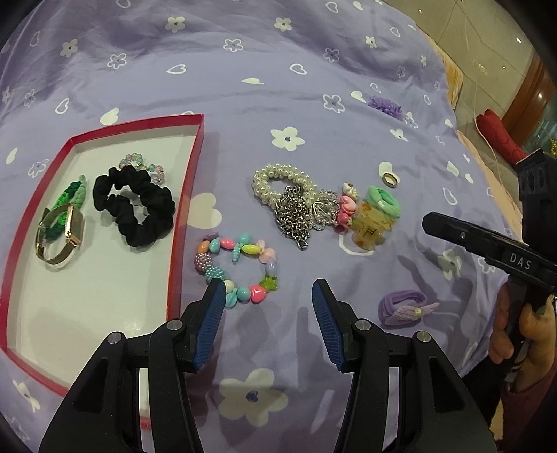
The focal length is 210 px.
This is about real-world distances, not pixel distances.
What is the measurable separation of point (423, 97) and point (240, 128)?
65.5cm

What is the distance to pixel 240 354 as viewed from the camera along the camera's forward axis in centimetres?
12.1

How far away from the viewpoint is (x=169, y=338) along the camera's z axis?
66mm

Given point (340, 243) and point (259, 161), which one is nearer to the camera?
point (340, 243)

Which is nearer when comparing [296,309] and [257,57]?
[296,309]

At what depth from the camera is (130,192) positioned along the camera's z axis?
0.564ft

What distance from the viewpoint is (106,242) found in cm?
14.9

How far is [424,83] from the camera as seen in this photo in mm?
453

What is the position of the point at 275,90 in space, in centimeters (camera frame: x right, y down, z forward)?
(1.1, -22.4, 29.6)

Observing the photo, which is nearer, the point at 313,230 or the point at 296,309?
the point at 296,309

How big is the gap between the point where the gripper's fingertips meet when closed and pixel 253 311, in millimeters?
26

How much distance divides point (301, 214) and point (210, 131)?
0.504 feet

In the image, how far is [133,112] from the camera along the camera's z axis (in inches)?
9.64

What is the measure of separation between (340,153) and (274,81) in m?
0.189

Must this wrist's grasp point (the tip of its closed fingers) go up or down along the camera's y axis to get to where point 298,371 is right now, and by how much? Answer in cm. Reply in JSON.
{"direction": "down", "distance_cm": 5.5}

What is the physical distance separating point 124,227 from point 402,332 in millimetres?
239

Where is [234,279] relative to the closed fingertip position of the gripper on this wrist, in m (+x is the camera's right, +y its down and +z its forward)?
(-0.024, 0.002, 0.019)

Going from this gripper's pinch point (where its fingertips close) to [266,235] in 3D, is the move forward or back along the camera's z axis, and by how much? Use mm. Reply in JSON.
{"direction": "forward", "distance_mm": 45}

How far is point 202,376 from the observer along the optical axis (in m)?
0.108

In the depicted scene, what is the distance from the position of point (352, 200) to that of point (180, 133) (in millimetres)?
211

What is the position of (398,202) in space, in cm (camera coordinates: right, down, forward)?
(16.0, -3.3, 22.9)

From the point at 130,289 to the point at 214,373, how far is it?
87mm

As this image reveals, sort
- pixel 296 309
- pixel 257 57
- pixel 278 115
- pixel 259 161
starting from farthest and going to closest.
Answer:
pixel 257 57 > pixel 278 115 > pixel 259 161 > pixel 296 309

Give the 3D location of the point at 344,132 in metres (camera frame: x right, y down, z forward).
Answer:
(0.111, -0.140, 0.278)

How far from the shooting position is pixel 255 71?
12.46 inches

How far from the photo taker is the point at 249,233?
173mm

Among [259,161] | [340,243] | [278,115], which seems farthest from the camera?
[278,115]
